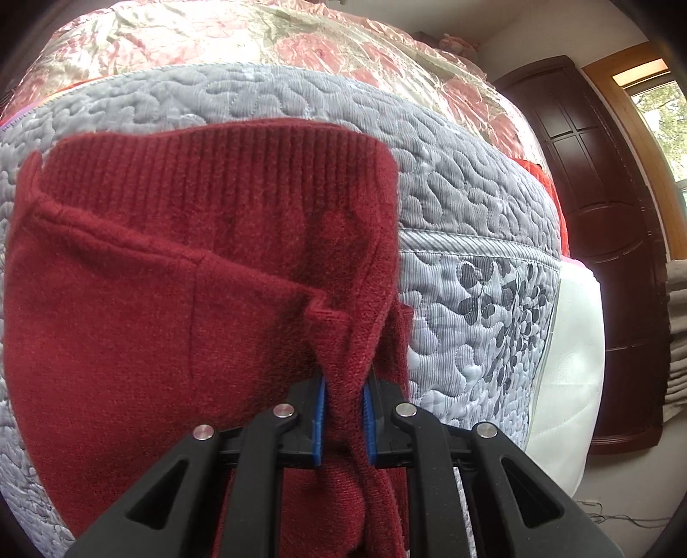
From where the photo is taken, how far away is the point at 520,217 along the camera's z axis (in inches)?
8.56

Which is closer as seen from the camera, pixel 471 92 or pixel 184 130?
pixel 184 130

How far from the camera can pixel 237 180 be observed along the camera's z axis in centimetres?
11.5

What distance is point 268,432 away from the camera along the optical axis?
0.216 ft

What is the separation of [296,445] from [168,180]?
0.13 meters

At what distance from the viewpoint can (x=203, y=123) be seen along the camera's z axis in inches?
4.47

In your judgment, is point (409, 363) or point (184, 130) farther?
point (409, 363)

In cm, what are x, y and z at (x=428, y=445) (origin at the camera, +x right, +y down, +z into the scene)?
(2.3, 4.1, 6.0)

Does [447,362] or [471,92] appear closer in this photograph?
[447,362]

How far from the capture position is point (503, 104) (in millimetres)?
640

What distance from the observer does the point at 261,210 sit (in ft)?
0.39

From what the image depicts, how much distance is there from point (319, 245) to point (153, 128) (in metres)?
0.12

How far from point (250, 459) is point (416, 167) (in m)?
0.19

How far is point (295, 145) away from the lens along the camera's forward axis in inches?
4.79

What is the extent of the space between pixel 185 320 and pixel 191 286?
15mm

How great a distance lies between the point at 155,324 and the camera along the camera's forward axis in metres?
0.10

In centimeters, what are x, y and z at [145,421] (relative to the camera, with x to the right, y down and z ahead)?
(-9.6, 6.3, 9.0)

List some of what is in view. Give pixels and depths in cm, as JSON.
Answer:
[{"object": "grey quilted bed", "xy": [472, 301], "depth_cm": 18.7}, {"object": "dark red knitted garment", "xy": [172, 279], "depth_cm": 10.0}]
